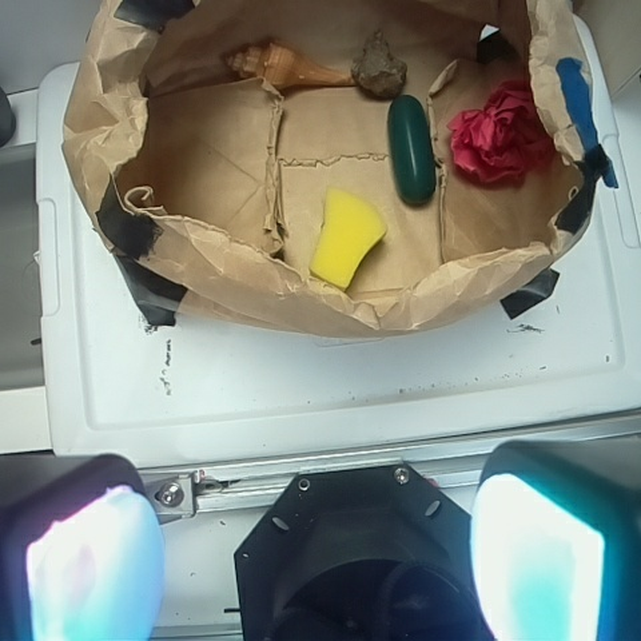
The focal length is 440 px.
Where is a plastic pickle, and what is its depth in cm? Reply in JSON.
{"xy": [410, 148], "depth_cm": 27.7}
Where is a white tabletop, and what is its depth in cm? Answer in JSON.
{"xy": [361, 387], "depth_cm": 28.3}
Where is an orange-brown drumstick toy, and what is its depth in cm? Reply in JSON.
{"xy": [289, 62], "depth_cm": 28.2}
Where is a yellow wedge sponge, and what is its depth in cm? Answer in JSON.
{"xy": [346, 238], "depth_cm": 26.3}
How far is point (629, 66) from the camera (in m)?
0.269
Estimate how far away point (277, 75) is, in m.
0.284
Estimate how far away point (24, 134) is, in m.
0.329
